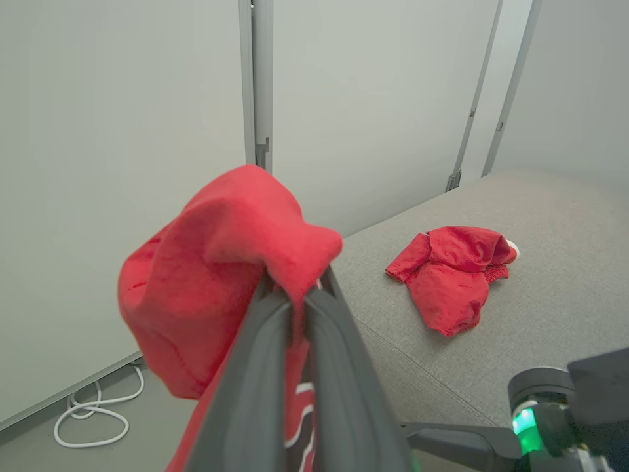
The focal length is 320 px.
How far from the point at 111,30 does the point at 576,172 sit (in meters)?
1.414

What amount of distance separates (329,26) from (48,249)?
70.9 cm

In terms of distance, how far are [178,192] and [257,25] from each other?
0.360 metres

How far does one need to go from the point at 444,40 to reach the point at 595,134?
1.964 feet

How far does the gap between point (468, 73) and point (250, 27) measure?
0.951 metres

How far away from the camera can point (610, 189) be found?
95.5 cm

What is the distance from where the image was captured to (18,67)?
392 mm

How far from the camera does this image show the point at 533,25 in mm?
1078

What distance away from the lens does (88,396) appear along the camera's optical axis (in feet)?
2.223

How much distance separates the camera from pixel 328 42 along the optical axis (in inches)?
28.17

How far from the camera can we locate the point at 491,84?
49.45 inches

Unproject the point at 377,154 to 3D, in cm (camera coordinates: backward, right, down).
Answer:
(-102.2, 20.0, -26.0)

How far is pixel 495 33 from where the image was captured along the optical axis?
117.0 centimetres

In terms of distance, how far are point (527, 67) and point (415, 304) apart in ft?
3.831

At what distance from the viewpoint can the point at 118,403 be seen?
67.3 centimetres

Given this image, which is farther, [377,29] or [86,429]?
[377,29]

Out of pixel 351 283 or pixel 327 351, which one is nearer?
pixel 327 351

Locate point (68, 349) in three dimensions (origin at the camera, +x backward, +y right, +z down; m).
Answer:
(-0.591, -0.469, 0.217)

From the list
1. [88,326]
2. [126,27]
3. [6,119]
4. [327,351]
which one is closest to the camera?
[327,351]

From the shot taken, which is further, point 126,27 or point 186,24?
point 186,24

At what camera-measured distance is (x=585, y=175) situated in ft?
3.645

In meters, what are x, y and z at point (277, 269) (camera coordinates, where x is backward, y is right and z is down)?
(-0.082, -0.009, 0.009)

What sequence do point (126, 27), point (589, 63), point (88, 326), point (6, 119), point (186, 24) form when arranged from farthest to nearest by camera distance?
1. point (589, 63)
2. point (88, 326)
3. point (186, 24)
4. point (126, 27)
5. point (6, 119)
